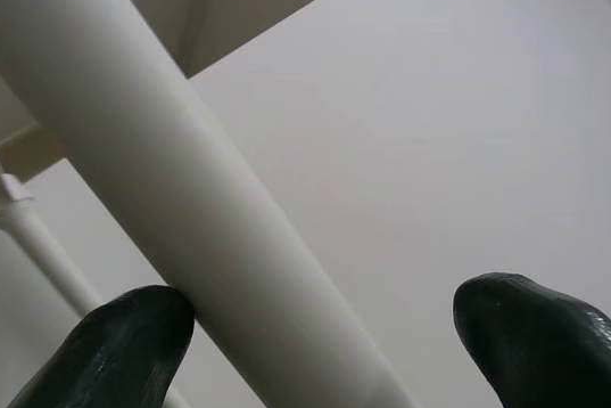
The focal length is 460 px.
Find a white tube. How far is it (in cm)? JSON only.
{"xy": [73, 47], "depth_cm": 7.6}
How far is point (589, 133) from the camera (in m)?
0.790
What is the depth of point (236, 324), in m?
0.089
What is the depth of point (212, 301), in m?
0.089
